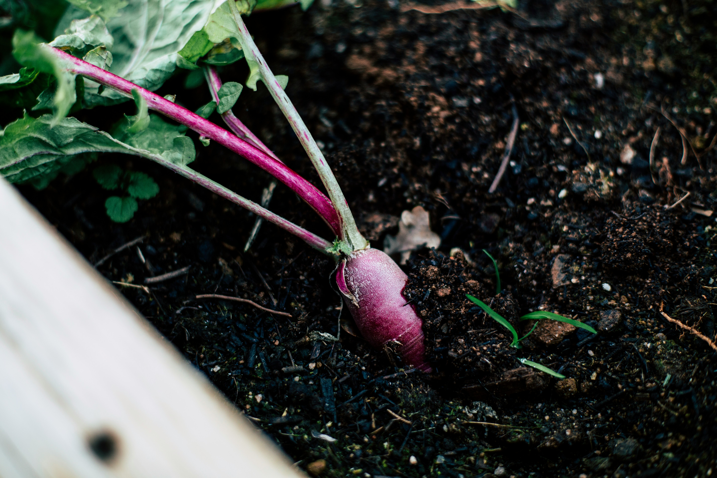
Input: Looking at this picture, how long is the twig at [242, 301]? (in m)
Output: About 0.040 m, I think.
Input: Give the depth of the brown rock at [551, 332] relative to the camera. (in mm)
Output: I'd say 199 mm.
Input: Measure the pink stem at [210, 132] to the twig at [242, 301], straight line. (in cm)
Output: Best guess: 6.9 cm.
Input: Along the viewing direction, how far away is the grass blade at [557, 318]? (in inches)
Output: It's roughly 7.4 in from the lens.
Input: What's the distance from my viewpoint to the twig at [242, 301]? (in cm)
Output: Close to 21.3 cm.
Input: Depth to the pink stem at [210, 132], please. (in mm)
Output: 195 mm, roughly.
